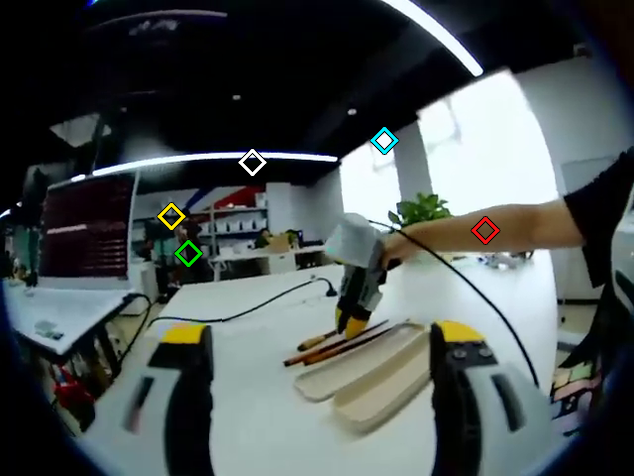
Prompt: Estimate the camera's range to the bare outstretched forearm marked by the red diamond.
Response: 0.7 feet

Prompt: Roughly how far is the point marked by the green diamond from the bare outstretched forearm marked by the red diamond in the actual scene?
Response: 13.0 feet

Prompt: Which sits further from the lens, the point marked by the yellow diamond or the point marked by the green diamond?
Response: The point marked by the yellow diamond

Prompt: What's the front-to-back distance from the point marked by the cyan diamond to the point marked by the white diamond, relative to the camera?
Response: 3.7 feet

